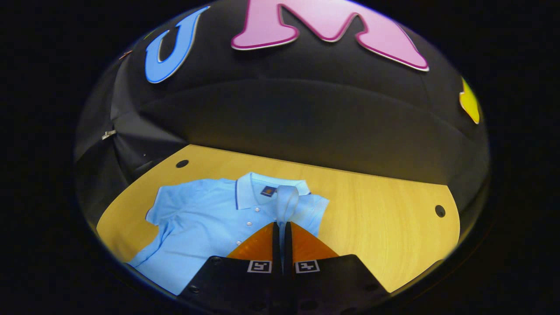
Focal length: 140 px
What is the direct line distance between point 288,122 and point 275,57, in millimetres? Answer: Close to 162 millimetres.
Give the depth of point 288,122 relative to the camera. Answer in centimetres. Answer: Roughly 29.8 centimetres from the viewpoint.
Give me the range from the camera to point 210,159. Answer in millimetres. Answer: About 423 millimetres.
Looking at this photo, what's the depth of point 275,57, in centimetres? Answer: Roughly 18.9 centimetres.
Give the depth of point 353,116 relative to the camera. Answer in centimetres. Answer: It's roughly 23.6 centimetres from the lens.
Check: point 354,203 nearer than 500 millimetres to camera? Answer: yep
